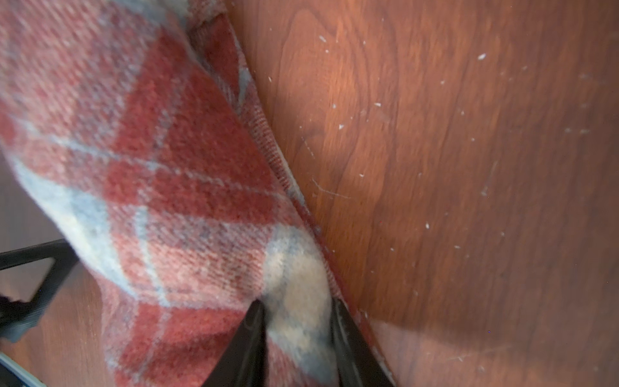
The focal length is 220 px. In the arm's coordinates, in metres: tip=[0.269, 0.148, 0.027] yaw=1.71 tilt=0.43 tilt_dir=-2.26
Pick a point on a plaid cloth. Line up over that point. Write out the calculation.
Plaid cloth: pixel (142, 152)
Spot straight below the gripper: (302, 315)
Offset right in the picture ≈ -0.041 m
Offset up in the picture ≈ 0.065 m
Picture right, in the arm's axes = (cos(yaw), sin(yaw)) = (cos(1.71), sin(1.71)) = (-0.139, 0.990)
Picture up, in the arm's axes = (-sin(yaw), cos(yaw)) = (-0.990, -0.139)
Move = offset right * picture right + offset up * picture up = -0.041 * (-0.139, 0.990) + 0.065 * (-0.990, -0.139) = (-0.059, -0.050) m
New position = tip + move = (0.269, 0.148) + (-0.059, -0.050) = (0.210, 0.098) m
Length of the move = sqrt((-0.059)^2 + (-0.050)^2) = 0.077 m
Lined up before the move (within 0.02 m)? 0.077 >= 0.02, so no
